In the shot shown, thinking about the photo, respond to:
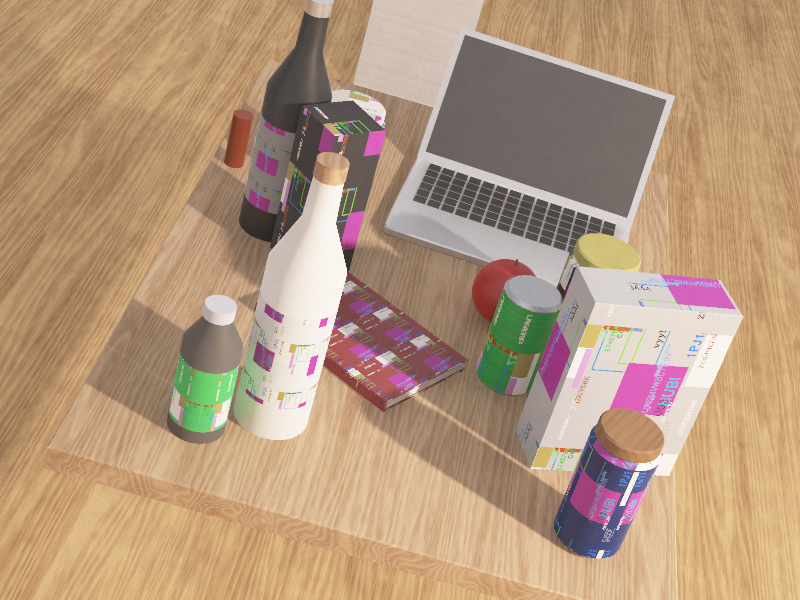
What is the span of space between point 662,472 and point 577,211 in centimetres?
51.0

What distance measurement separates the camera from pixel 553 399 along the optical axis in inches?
56.07

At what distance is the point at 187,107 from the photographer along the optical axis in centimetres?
346.6

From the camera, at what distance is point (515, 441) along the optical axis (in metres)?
1.50

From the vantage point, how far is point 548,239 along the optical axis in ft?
6.02

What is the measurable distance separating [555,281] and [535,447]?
349 millimetres

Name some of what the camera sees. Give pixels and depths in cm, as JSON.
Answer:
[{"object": "book", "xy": [385, 349], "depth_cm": 155.2}, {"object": "cylinder", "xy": [238, 138], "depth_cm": 179.2}]

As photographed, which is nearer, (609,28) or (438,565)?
(438,565)

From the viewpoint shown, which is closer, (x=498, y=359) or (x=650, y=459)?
(x=650, y=459)

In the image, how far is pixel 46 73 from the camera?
343.5 cm

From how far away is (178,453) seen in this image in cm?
135.9

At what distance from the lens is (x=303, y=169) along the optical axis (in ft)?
5.25

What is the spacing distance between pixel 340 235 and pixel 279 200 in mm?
87

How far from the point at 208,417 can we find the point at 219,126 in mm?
2150

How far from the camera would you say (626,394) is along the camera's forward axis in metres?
1.43

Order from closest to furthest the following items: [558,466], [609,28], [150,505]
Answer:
1. [558,466]
2. [150,505]
3. [609,28]

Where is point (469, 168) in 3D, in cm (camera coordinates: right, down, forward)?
(9.4, -17.9, 193.0)

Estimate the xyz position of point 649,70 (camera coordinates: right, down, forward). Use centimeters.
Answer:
(76.4, -70.3, 435.4)
